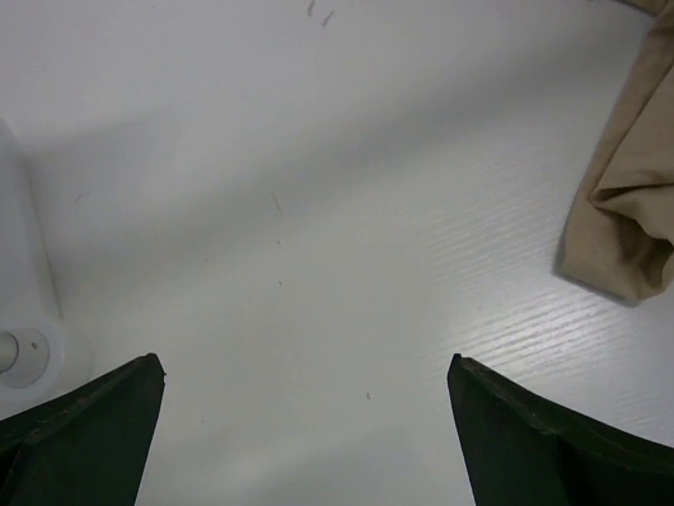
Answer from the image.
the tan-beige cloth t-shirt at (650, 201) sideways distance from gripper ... Right 18.1 cm.
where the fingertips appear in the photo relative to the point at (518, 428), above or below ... Above.
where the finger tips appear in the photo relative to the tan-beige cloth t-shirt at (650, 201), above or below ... Below.
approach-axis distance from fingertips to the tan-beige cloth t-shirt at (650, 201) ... 12.9 cm.
